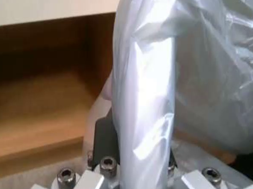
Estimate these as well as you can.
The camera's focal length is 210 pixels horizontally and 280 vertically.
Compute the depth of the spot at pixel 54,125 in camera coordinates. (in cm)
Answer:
45.9
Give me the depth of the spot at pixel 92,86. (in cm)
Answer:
55.6
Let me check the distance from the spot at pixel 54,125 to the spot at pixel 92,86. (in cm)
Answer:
14.0
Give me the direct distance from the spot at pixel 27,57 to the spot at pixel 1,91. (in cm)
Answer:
12.6
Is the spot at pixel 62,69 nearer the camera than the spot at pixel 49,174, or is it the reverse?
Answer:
spot at pixel 49,174
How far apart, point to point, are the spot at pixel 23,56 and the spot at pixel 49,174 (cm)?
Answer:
29.7
